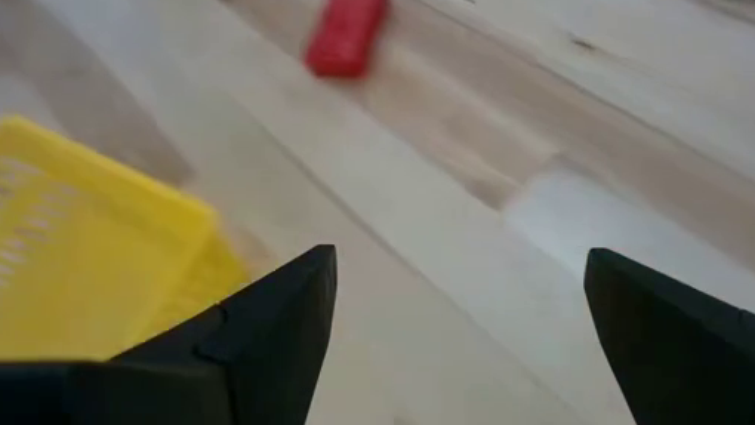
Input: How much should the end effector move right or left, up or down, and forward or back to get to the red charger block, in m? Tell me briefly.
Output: About 0.047 meters left, 0.053 meters up and 0.203 meters forward.
